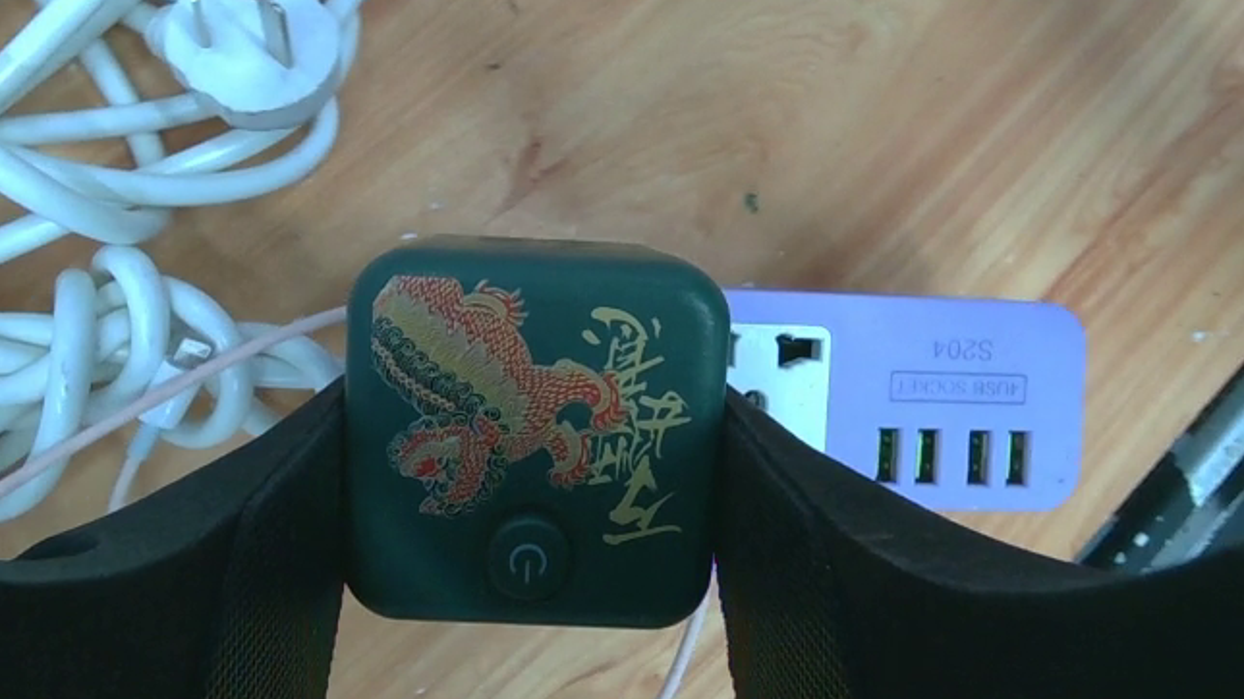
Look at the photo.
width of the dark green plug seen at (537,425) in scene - 53 mm
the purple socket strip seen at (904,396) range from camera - 188 mm
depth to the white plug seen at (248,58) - 166 mm
